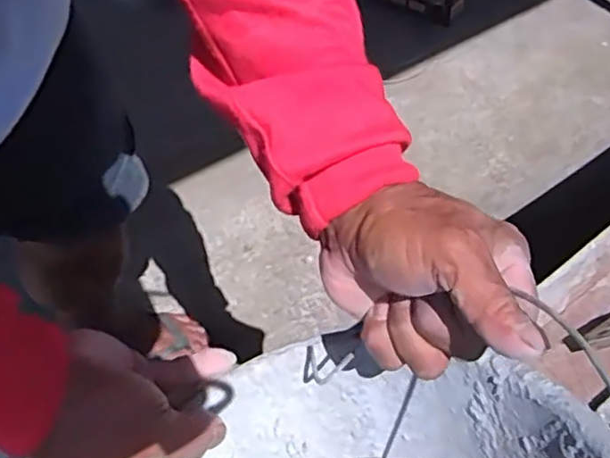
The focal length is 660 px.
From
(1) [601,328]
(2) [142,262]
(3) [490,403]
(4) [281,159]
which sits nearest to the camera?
(4) [281,159]

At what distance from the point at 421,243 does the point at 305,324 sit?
0.86 meters

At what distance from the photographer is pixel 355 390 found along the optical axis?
0.41m

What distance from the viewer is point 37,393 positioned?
0.32 meters

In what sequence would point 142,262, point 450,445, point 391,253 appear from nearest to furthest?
point 391,253 < point 450,445 < point 142,262

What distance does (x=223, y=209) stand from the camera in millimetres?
1290

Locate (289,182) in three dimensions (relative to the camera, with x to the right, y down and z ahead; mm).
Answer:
(-6, -21, 301)

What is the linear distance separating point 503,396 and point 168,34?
123.6 centimetres

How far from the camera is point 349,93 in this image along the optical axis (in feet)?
0.97

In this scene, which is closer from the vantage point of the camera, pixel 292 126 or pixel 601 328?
pixel 292 126

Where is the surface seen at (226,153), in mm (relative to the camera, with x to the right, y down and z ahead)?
(-160, -158, 1418)

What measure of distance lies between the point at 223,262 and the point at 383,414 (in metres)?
0.82

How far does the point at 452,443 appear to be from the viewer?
1.321 feet

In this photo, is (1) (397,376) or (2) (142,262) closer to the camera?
(1) (397,376)

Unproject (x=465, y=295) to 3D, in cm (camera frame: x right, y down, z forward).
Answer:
(6.4, 2.6, 25.7)

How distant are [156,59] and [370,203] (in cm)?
121.7

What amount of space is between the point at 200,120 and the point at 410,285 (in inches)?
47.59

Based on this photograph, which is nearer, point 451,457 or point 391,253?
point 391,253

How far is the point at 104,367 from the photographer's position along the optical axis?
349 mm

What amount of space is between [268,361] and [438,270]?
168mm

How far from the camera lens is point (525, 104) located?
4.939 feet

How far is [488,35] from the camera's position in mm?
1693

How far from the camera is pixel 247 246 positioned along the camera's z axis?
122.6cm
